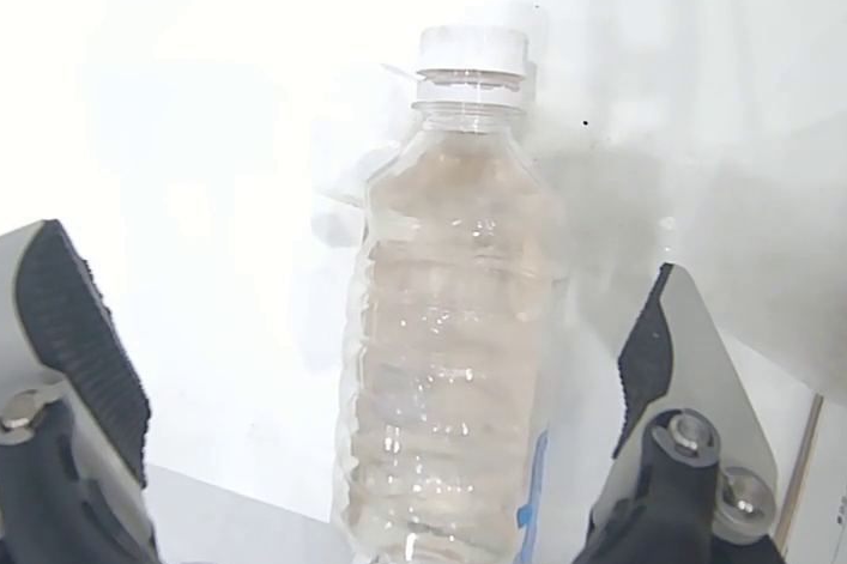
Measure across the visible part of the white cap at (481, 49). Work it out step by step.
True size ≈ 2.9 cm
Opposite edges: (419, 47), (525, 52)
Size in pixels = √((525 − 419)² + (52 − 47)²) = 106 px
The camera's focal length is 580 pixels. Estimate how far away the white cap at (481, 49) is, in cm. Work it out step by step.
Distance from the camera = focal length × true size / size in pixels = 580 × 2.9 / 106 = 15.9 cm
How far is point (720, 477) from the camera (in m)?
0.09
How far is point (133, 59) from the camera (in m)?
0.21
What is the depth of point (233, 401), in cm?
23.0
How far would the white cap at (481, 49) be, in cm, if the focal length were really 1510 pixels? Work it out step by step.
Distance from the camera = focal length × true size / size in pixels = 1510 × 2.9 / 106 = 41.3 cm
